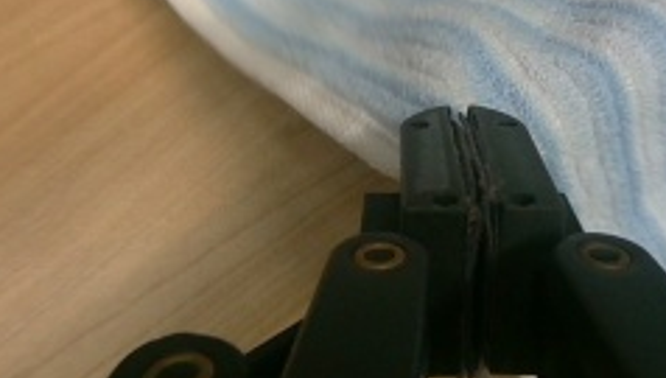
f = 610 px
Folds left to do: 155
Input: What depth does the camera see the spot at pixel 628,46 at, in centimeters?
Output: roughly 15.2 cm
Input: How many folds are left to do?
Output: 155 folds
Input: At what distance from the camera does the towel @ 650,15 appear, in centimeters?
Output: roughly 15.3 cm
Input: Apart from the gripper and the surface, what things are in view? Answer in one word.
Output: Cloth
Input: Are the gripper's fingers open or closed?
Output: The fingers are closed, or very nearly so.
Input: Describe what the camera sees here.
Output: A black gripper reaches in from the bottom right over a light wood-grain surface. A soft blue and white striped cloth lies across the upper right, just beyond the fingertips. The rest of the surface in view looks bare.
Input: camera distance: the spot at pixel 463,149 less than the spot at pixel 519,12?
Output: yes
